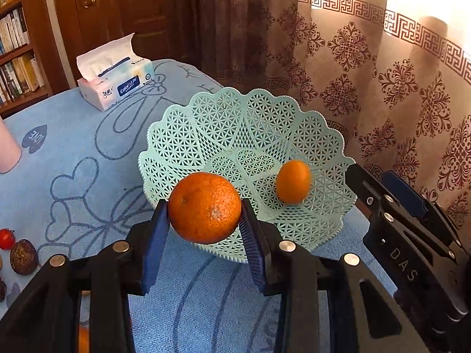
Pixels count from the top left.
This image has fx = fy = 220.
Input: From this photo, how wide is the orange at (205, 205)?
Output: 3.7 centimeters
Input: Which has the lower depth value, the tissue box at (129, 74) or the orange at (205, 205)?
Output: the orange
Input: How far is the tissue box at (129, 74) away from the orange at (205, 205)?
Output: 33.2 centimeters
